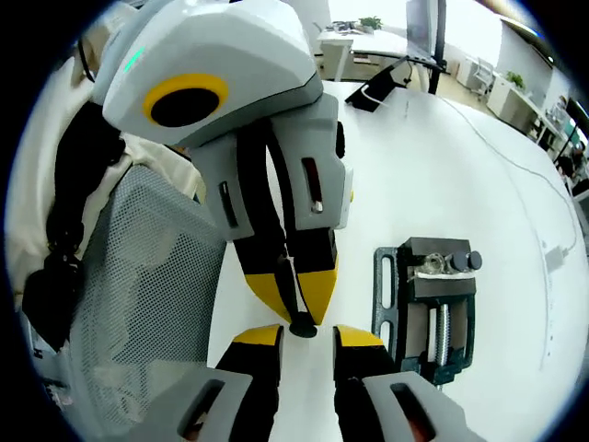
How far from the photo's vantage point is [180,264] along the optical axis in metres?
0.21

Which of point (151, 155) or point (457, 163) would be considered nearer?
point (151, 155)

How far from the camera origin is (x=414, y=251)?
16.4cm

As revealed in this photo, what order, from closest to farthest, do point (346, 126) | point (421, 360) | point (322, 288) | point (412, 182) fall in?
point (322, 288) < point (421, 360) < point (412, 182) < point (346, 126)

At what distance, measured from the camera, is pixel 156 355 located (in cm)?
14.9

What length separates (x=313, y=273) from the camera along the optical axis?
0.329ft

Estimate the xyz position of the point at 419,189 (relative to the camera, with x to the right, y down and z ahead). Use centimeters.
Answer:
(16.8, -6.4, 24.5)

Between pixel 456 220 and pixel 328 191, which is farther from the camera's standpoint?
pixel 456 220

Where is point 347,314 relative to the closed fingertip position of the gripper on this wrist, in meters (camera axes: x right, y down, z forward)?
(0.042, 0.023, 0.063)

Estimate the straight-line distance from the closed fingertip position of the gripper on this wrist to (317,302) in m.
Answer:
0.03

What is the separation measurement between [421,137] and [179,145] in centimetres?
39.1

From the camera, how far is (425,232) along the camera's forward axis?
215 millimetres

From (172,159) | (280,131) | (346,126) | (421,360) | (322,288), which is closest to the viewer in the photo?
(280,131)

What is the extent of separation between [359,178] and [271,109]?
0.22 m

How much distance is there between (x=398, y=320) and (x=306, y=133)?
19.0 cm

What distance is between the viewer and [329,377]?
0.527 feet

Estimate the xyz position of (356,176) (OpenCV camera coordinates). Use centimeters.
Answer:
(7.6, -8.2, 26.7)

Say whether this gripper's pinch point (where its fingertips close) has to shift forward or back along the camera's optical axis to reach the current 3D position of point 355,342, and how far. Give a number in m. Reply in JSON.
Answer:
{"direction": "back", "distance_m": 0.043}

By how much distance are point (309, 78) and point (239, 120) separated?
3.6 centimetres

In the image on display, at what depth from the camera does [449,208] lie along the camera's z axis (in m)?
0.23

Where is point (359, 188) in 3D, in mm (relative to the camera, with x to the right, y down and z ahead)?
(76, -62, 257)

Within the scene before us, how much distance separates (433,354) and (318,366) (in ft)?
0.40

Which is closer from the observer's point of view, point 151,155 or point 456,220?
point 151,155

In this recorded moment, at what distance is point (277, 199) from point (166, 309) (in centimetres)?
20.8

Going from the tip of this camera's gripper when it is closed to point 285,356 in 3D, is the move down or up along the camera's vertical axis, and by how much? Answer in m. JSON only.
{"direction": "down", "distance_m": 0.068}

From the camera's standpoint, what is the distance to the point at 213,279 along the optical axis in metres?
0.25

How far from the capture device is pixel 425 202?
0.23 metres
